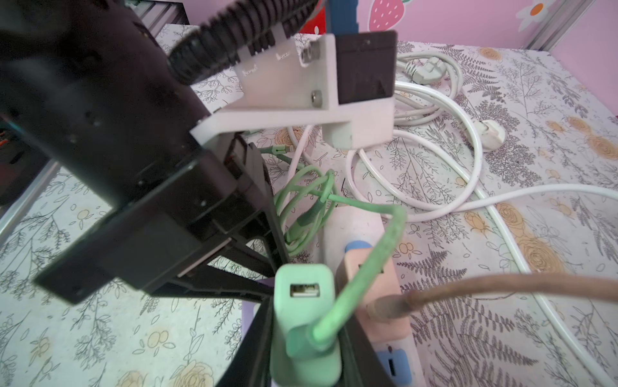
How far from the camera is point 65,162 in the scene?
7.3 cm

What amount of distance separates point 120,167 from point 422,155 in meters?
0.274

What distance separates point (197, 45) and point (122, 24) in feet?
0.109

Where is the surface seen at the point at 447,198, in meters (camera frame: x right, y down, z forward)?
(0.150, 0.009, 0.228)

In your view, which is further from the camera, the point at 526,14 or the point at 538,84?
the point at 526,14

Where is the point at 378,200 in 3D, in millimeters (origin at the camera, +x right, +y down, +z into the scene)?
(75, 11, 222)

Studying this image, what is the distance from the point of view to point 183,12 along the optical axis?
0.428 metres

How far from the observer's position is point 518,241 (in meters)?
0.207

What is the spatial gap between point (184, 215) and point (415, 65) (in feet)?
1.203

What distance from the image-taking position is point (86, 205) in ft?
0.661

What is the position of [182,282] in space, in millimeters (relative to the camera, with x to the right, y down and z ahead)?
(-53, 38, 93)

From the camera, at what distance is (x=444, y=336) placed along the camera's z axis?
164 mm

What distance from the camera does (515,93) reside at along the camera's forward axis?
333 mm

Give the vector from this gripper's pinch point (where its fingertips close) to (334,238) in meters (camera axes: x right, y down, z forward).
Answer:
(0.024, -0.014, 0.073)

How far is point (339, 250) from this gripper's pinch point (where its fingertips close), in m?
0.073

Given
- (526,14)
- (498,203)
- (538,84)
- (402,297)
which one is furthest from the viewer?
(526,14)

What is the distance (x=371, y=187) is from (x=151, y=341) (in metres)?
0.220

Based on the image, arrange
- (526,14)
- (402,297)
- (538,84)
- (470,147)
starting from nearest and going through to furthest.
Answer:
(402,297)
(470,147)
(538,84)
(526,14)

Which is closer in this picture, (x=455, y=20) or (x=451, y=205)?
(x=451, y=205)

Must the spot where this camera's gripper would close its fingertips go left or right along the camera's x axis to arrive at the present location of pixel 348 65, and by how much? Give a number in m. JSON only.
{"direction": "right", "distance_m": 0.019}

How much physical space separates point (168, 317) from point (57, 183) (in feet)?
0.582

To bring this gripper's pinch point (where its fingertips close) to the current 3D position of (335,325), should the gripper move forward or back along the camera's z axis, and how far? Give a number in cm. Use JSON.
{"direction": "back", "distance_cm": 2.1}

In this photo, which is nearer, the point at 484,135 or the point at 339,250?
the point at 339,250

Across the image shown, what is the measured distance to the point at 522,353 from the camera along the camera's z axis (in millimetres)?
161

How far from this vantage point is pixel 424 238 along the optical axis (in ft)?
0.667

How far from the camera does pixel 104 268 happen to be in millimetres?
64

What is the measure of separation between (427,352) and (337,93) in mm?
181
